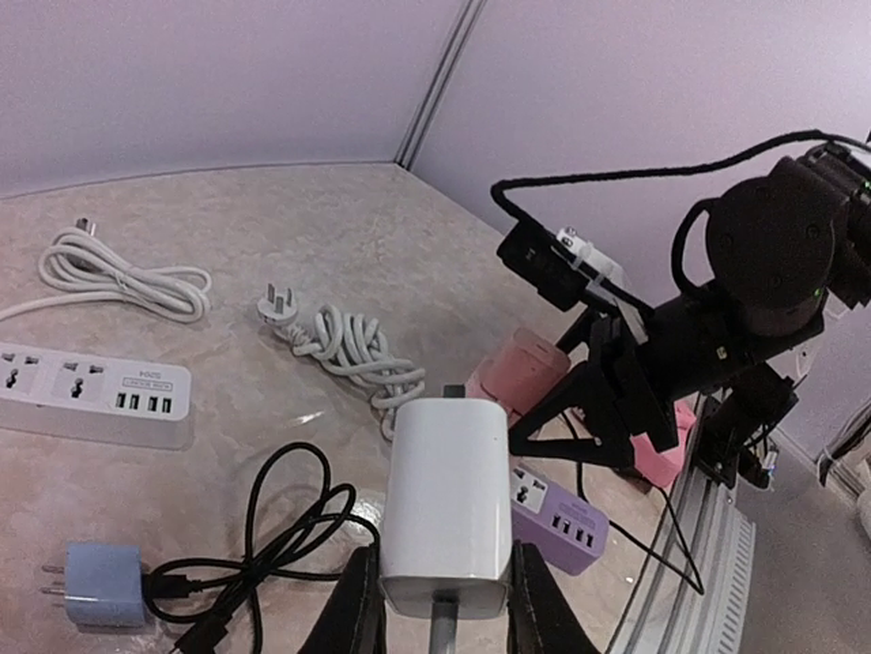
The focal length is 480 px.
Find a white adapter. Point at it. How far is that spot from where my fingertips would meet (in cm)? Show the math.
Where the fingertips would meet: at (442, 565), depth ≈ 9.4 cm
White adapter: at (445, 532), depth ≈ 8.4 cm
Forward = object depth - fingertip depth = 8.4 - 9.4 = -1.0 cm
Right of the fingertips ≈ 0.0 cm
Down from the fingertips ≈ -1.3 cm
Straight-line distance = sqrt(forward^2 + right^2 + down^2) = sqrt((-1.0)^2 + 0.0^2 + (-1.3)^2) = 1.6 cm
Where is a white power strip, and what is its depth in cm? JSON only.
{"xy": [56, 394], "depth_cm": 23.4}
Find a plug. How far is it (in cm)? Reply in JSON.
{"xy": [276, 309], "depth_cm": 38.0}
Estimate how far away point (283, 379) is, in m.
0.372
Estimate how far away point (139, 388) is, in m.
0.269
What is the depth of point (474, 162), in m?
0.919
